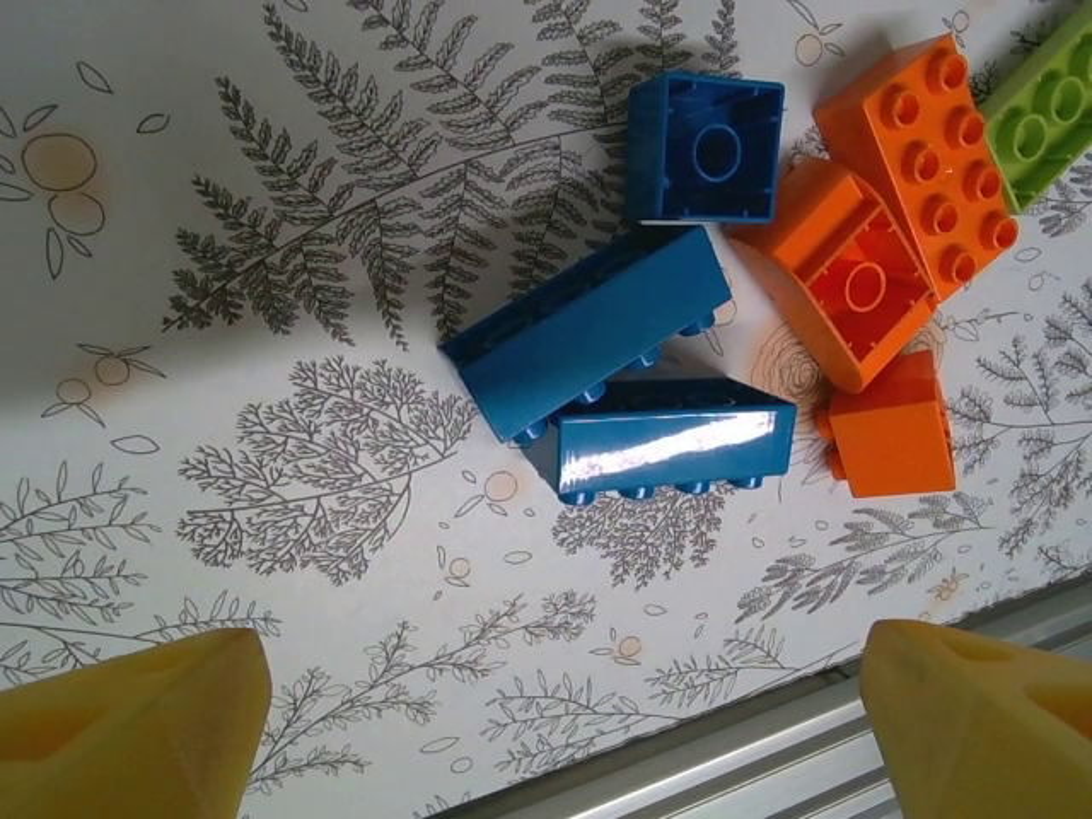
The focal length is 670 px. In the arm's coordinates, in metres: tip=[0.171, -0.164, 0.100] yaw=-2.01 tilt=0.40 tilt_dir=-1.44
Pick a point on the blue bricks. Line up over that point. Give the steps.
Blue bricks: pixel (589, 333)
Where the gripper would land: (449, 465)
Gap right in the image ≈ 0.027 m
Gap up in the image ≈ 0.037 m
Image right, in the arm's axes = (cos(yaw), sin(yaw)) = (cos(-2.01), sin(-2.01)) = (-0.425, -0.905)
Image up, in the arm's axes = (-sin(yaw), cos(yaw)) = (0.905, -0.425)
Move = gap right × image right + gap up × image up = 0.027 × (-0.425, -0.905) + 0.037 × (0.905, -0.425) = (0.022, -0.040) m
New position = tip + move = (0.171, -0.164) + (0.022, -0.040) = (0.193, -0.204) m
Length of the move = √(0.022² + (-0.040)²) = 0.046 m
Lined up before moving (within 0.02 m)? 0.046 ≥ 0.02, so no
